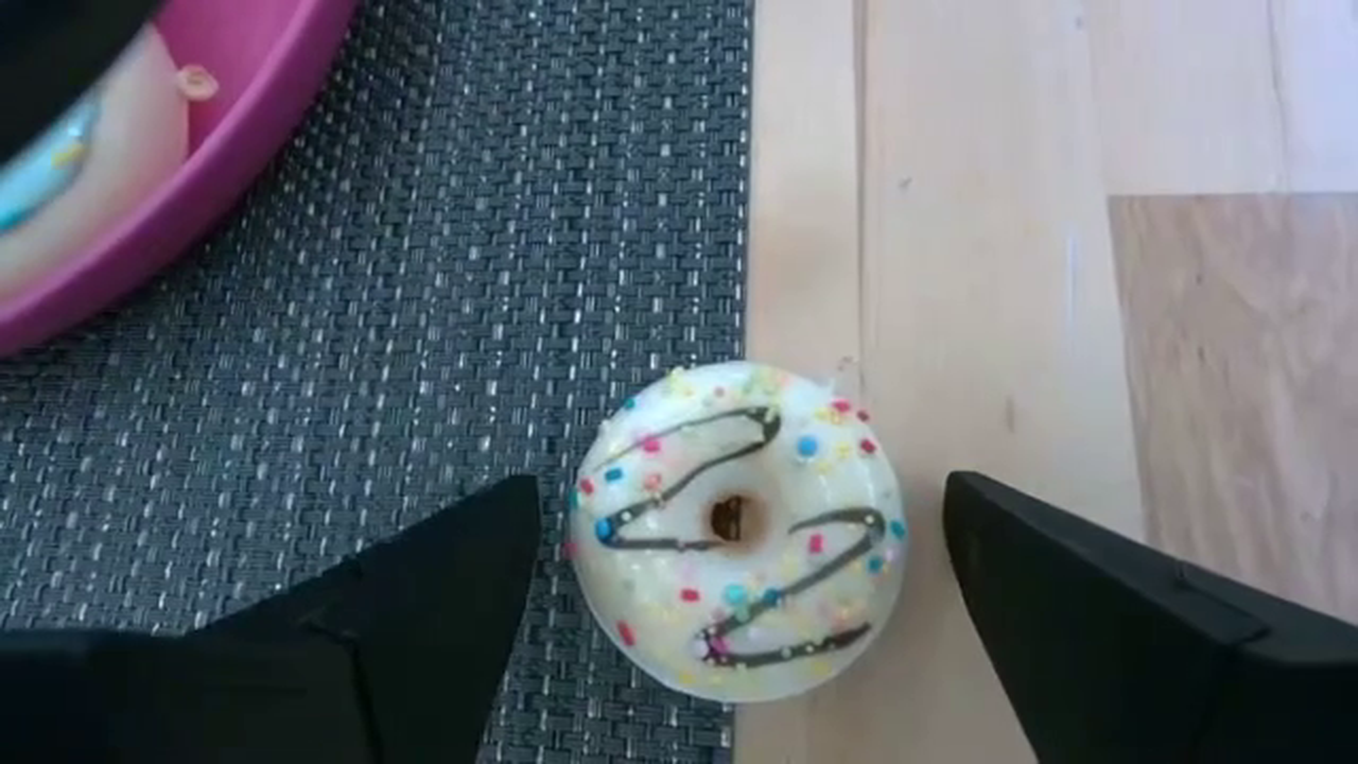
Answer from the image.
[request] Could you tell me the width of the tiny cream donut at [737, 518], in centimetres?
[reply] About 5 cm.
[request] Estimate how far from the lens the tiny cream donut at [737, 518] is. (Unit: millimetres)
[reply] About 101 mm.
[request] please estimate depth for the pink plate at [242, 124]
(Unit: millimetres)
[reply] About 115 mm.
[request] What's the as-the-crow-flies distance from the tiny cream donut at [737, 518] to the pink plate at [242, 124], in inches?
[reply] About 4 in.
